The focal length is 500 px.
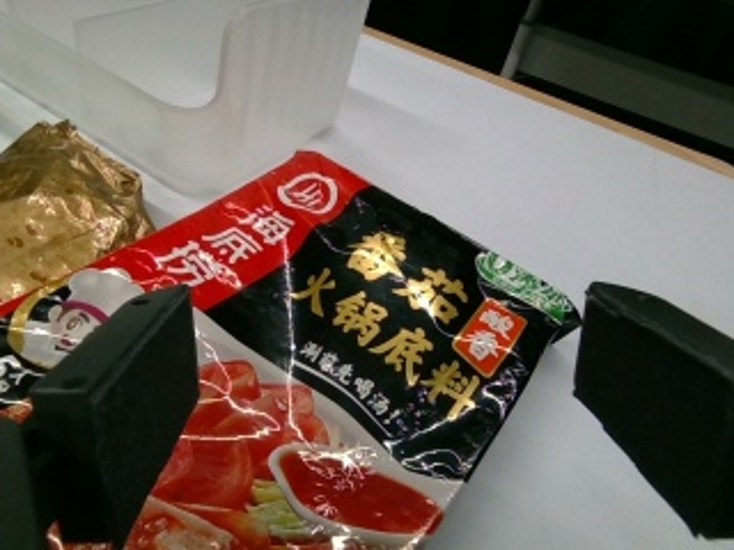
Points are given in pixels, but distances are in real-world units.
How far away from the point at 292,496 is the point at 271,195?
0.124 meters

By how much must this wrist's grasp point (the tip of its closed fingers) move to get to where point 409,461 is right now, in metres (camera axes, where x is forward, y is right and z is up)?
(0.034, 0.009, -0.048)

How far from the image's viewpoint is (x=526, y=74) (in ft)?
5.817

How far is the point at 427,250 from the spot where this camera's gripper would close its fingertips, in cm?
8.5

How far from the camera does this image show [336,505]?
0.441 ft

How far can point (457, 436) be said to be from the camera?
15.4cm

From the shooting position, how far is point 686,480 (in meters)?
0.074

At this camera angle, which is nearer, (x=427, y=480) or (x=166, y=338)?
(x=166, y=338)

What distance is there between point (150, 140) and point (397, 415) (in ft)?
0.566

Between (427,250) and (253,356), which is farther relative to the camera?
(427,250)

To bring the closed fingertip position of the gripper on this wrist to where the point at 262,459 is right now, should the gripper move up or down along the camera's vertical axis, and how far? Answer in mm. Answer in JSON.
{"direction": "down", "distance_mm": 45}

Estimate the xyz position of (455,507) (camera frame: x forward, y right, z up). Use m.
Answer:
(0.167, 0.029, -0.078)

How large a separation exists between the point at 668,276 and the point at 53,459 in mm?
302

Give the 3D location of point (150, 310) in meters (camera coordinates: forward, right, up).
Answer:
(0.081, -0.036, -0.006)

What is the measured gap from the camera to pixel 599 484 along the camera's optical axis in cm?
18.4

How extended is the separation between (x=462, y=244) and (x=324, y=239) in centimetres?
5.5

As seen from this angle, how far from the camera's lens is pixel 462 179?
1.018 ft

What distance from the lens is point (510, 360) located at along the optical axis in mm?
172

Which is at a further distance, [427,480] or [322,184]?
[322,184]

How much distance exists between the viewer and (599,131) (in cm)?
39.3

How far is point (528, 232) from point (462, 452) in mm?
168

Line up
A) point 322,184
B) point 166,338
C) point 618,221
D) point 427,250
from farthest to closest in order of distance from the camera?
point 618,221, point 322,184, point 427,250, point 166,338

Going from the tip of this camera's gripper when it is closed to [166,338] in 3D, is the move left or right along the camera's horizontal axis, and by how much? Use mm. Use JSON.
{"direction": "left", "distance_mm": 36}

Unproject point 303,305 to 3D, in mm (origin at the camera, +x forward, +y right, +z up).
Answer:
(177, -23, -11)

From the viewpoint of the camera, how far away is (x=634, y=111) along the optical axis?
1622 mm

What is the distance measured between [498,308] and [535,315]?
0.046ft

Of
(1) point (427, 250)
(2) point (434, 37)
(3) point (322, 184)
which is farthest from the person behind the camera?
(2) point (434, 37)
